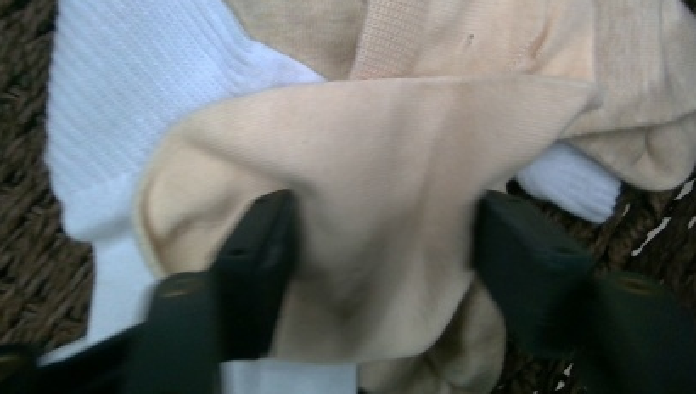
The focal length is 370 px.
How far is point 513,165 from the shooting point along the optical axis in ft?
0.28

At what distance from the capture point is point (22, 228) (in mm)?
116

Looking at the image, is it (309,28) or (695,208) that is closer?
(309,28)

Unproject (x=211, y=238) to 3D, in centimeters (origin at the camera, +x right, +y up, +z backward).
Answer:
(-3.6, -1.1, -9.8)

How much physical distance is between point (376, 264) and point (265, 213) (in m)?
0.03

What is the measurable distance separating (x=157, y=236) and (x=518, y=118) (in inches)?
3.94

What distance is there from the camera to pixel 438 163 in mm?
89

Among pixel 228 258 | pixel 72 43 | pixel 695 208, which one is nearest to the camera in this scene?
pixel 228 258

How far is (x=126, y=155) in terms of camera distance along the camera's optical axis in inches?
3.91

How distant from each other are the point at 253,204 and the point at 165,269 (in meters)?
0.04

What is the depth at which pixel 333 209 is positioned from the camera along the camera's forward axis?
8.1 centimetres

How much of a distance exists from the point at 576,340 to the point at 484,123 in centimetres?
5.4

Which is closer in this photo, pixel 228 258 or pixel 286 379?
pixel 228 258

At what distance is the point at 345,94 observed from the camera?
0.306ft

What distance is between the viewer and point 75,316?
4.64 inches

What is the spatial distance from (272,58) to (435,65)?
0.04 metres

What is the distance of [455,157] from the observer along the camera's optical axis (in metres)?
0.09

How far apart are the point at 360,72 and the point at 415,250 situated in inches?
1.89

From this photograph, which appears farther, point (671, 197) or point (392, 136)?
point (671, 197)

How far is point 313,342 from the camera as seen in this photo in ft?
0.30

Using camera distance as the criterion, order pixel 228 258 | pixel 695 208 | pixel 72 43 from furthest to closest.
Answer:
pixel 695 208 → pixel 72 43 → pixel 228 258

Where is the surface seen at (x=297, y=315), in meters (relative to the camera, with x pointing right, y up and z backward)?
(-0.012, -0.029, -0.089)

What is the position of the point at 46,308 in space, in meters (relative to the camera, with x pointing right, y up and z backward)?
(-0.095, -0.035, -0.116)
